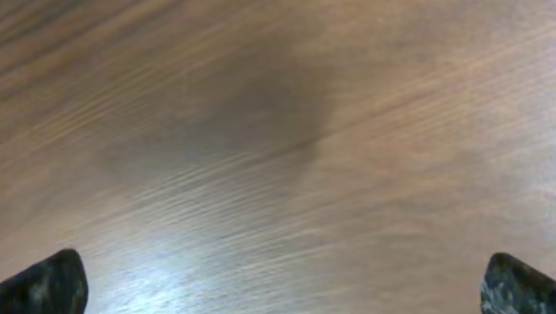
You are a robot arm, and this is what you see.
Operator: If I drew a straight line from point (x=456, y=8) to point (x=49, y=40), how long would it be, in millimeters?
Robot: ~166 millimeters
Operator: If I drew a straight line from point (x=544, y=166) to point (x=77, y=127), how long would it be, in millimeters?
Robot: ~191 millimeters
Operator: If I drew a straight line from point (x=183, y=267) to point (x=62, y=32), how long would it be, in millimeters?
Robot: ~118 millimeters
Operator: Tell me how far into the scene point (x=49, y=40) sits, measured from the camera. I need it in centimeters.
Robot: ~18.5 centimeters
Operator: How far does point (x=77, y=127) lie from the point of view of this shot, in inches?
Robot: ~7.7 inches
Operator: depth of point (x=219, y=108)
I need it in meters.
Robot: ~0.172 meters
